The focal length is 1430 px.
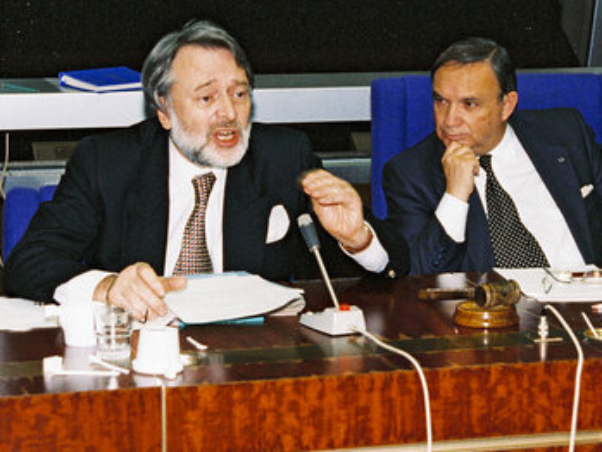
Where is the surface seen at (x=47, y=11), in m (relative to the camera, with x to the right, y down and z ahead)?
(-0.82, -0.69, 4.63)

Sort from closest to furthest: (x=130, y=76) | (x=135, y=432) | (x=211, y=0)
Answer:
(x=135, y=432), (x=130, y=76), (x=211, y=0)

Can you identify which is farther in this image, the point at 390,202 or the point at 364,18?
the point at 364,18

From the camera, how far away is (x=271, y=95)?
3886 mm

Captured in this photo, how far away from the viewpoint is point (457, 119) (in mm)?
3199

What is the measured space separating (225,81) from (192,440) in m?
1.04

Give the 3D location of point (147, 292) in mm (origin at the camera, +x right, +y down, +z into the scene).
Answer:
(-244, 105, 2285)

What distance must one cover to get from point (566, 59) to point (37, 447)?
340 centimetres

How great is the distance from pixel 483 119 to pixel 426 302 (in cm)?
86

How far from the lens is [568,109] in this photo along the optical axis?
340cm

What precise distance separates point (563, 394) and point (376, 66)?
3023mm

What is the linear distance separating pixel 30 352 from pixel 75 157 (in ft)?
2.57

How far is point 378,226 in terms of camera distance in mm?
2812

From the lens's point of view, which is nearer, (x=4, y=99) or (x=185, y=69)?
(x=185, y=69)

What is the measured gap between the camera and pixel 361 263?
272cm

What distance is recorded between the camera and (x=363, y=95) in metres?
3.97

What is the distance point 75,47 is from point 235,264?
2.04m

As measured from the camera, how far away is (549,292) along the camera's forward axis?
2.50m

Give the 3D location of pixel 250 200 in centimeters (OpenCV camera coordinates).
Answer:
(-10, -5, 288)

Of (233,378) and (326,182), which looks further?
(326,182)

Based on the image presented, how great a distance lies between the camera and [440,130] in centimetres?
325

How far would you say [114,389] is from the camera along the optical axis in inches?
75.9

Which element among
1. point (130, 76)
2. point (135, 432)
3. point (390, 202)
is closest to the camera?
point (135, 432)
